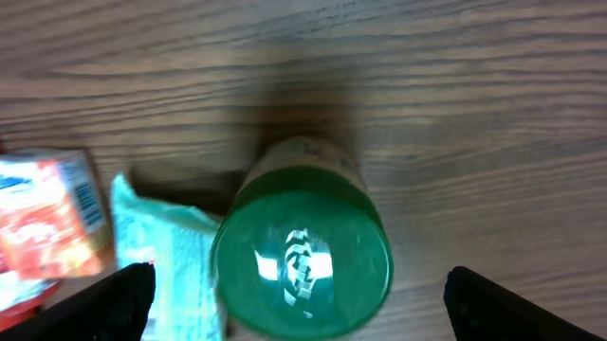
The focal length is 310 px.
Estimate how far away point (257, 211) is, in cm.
10.3
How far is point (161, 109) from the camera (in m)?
0.175
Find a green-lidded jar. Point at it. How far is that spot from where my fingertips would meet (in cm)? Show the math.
Where the fingertips would meet: pixel (300, 282), depth: about 9.5 cm
Green-lidded jar: pixel (302, 260), depth: about 10.8 cm
Forward = object depth - fingertip depth = 10.8 - 9.5 = 1.3 cm
Right of the fingertips: about 0.1 cm
Down from the fingertips: about -0.3 cm
Total distance = sqrt(forward^2 + right^2 + down^2) = sqrt(1.3^2 + 0.1^2 + (-0.3)^2) = 1.3 cm
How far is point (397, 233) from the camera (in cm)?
19.5
